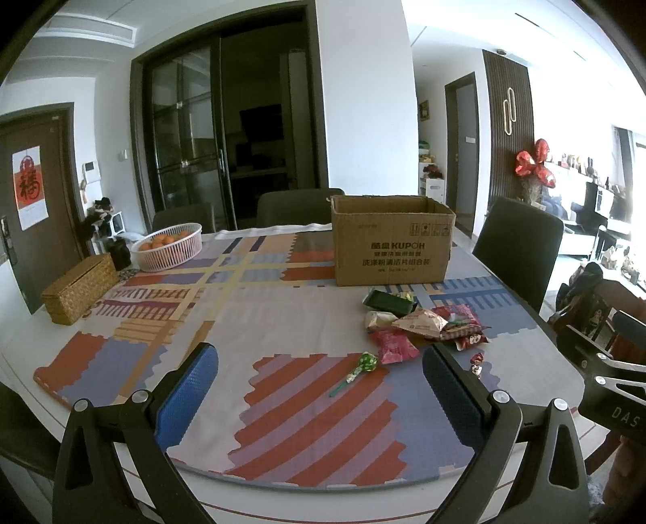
Seen from the camera, of the surface at (466,96) and the surface at (423,80) the further one is the surface at (423,80).
The range from the camera to the surface at (352,355) is 330 mm.
The photo places the surface at (340,150) at a depth of 1427 mm.
The z-distance from the camera to the surface at (435,269) is 460 mm.
